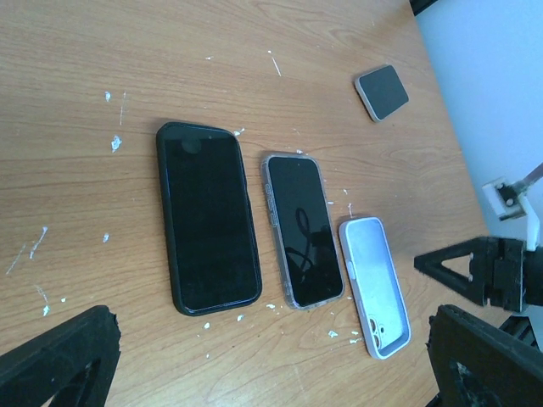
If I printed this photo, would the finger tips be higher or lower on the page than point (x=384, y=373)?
higher
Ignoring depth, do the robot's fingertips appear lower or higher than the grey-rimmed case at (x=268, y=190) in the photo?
lower
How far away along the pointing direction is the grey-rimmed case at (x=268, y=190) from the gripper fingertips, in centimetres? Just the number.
22.1
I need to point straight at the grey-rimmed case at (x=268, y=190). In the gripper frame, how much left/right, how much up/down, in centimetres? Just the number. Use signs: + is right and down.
(-0.4, 4.9)
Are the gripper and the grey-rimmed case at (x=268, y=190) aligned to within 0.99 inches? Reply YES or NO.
NO
